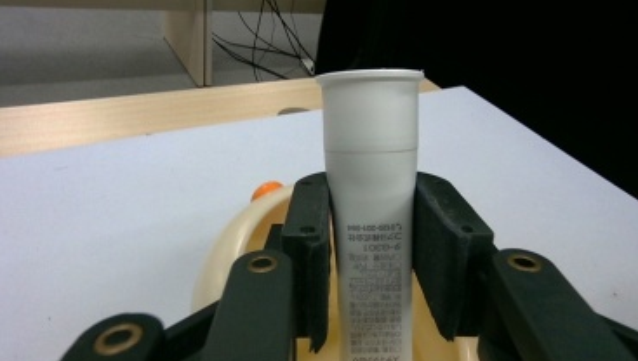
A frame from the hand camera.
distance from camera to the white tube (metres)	0.087
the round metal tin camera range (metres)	round metal tin not found
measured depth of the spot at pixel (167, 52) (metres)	1.960
